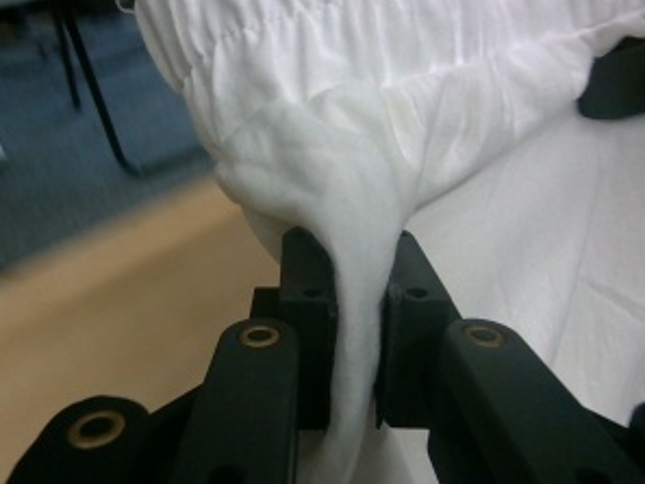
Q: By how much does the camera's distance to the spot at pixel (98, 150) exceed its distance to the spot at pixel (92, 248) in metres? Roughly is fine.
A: 1.00 m
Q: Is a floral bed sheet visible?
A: no
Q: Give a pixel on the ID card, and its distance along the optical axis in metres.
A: ID card not visible
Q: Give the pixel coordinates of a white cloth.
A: (446, 85)
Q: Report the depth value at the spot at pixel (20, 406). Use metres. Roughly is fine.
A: 0.25 m
